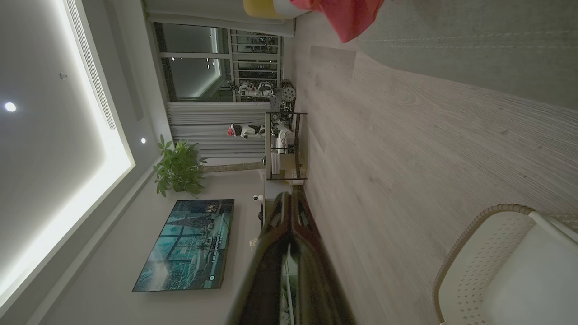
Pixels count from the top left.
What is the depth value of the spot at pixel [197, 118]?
376.9 cm.
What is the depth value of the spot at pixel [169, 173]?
317.8 cm.
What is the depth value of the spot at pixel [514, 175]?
42.9 cm.
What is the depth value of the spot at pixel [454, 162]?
57.4 cm.
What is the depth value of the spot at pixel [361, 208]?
114.9 cm.
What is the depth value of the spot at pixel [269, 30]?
306.3 cm.
